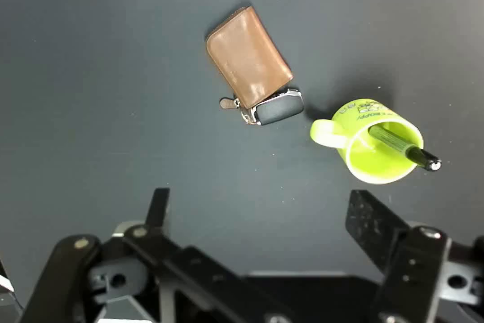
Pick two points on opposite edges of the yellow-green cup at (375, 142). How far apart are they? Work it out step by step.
Real span ≈ 12.1 cm
Edge pixels: (338, 110), (409, 172)
Apparent span = √((409 − 338)² + (172 − 110)²) = 94 px
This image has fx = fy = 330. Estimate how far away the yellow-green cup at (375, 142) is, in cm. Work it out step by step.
Depth = focal length × real span / apparent span = 330 × 12.1 / 94 = 42.5 cm
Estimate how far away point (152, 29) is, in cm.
45.7
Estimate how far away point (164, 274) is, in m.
0.092
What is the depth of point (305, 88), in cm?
47.0
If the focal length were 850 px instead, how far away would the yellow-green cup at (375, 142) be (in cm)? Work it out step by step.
Depth = focal length × real span / apparent span = 850 × 12.1 / 94 = 109.4 cm
